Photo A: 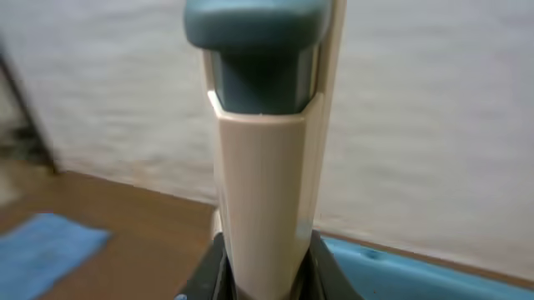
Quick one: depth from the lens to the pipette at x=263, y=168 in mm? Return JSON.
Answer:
{"result_mm": 55}
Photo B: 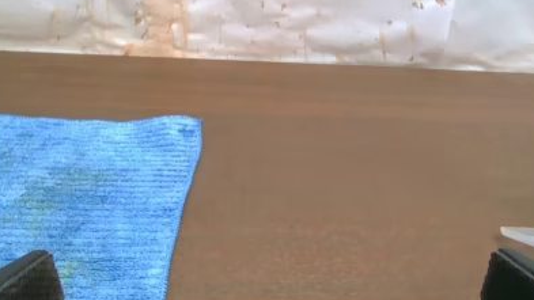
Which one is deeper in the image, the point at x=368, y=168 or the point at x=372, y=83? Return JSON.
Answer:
{"result": "point at x=372, y=83"}
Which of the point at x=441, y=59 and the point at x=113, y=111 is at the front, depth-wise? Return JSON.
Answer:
{"result": "point at x=113, y=111"}
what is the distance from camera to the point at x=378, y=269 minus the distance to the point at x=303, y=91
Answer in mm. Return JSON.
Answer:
{"result_mm": -219}
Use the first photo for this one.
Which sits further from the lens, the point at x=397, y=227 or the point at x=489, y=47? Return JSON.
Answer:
{"result": "point at x=397, y=227"}
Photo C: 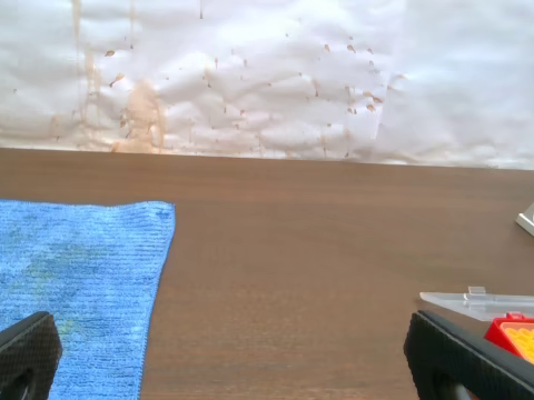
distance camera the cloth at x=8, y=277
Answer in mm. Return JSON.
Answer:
{"result_mm": 312}
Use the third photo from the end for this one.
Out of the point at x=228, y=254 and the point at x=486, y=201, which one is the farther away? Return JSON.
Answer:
{"result": "point at x=486, y=201"}
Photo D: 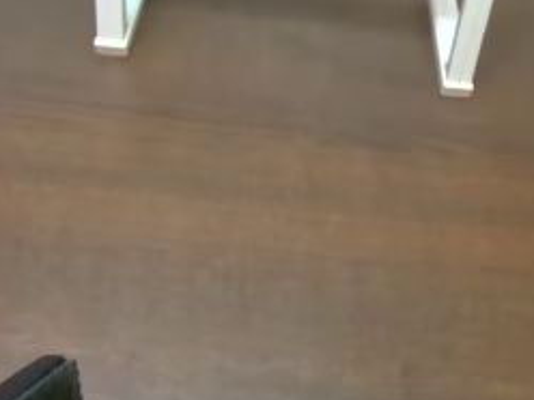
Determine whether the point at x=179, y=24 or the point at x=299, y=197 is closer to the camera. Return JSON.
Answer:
{"result": "point at x=299, y=197"}
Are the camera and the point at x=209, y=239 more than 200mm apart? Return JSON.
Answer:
{"result": true}
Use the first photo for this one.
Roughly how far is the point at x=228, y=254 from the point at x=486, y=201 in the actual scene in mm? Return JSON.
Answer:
{"result_mm": 512}
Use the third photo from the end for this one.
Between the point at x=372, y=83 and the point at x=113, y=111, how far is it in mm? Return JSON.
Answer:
{"result_mm": 320}
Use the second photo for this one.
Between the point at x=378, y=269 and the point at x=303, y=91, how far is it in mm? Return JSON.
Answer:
{"result_mm": 271}
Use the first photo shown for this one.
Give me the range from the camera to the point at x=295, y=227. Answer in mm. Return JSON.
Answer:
{"result_mm": 65}
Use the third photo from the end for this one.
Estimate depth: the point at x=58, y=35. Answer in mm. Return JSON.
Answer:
{"result_mm": 592}
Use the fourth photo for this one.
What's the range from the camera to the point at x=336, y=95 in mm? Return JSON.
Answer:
{"result_mm": 563}
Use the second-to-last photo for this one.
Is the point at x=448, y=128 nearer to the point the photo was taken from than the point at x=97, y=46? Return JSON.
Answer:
{"result": false}
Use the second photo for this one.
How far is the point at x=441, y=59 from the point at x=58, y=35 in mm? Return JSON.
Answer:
{"result_mm": 534}
